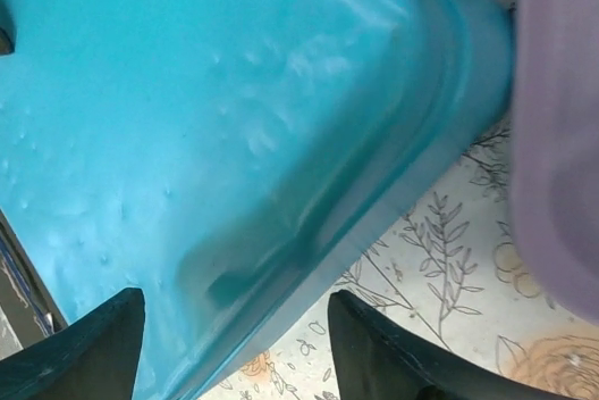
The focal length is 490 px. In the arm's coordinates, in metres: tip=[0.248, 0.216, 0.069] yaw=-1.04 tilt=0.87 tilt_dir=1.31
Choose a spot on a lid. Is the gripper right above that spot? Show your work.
Lid: pixel (207, 132)
Spot straight below the gripper: (235, 300)
Error right in the picture ≈ -0.011 m
Error up in the picture ≈ 0.050 m
Picture right, in the arm's axes = (cos(yaw), sin(yaw)) = (cos(-1.04), sin(-1.04)) = (0.506, -0.862)
Picture up, in the arm's axes = (-sin(yaw), cos(yaw)) = (0.862, 0.506)
Move = error right × picture right + error up × picture up = -0.011 × (0.506, -0.862) + 0.050 × (0.862, 0.506) = (0.038, 0.035) m
New position = tip + move = (0.248, 0.216) + (0.038, 0.035) = (0.286, 0.251) m
Distance to move = √(0.038² + 0.035²) = 0.052 m
Lined up (within 0.02 m)? 0.052 ≥ 0.02, so no
